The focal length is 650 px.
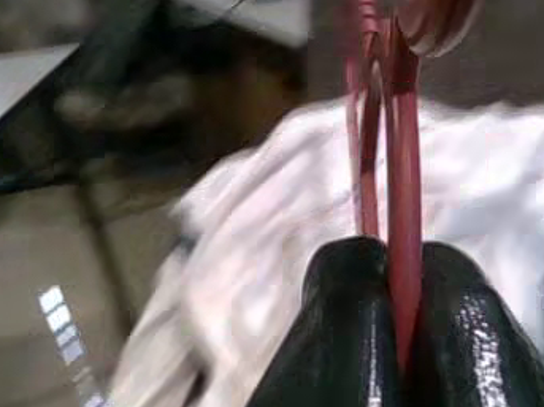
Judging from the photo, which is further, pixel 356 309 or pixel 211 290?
pixel 211 290

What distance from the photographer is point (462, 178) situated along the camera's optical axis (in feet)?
1.099

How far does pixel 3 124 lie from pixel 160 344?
0.608 metres

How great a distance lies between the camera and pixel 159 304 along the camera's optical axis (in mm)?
392

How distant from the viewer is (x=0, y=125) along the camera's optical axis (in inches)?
33.63

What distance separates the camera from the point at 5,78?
1019 millimetres

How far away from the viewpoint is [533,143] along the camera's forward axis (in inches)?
13.99

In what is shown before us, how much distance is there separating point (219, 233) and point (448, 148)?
134 mm

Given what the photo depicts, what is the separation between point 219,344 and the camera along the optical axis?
302mm

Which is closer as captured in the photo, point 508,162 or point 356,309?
point 356,309

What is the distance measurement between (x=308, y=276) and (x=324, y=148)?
277mm

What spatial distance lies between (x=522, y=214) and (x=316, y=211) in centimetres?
9.9

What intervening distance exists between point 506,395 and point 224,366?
9.52 inches

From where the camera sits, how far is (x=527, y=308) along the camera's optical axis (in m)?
0.239

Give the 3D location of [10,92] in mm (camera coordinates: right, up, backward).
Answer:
(-370, 158, -956)

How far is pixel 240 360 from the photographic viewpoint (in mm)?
287

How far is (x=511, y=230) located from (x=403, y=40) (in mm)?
225

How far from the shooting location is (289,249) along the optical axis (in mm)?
314

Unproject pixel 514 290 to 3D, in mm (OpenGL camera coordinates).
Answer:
(95, -34, -248)

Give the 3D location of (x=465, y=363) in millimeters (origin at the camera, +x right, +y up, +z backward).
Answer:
(20, -16, -64)
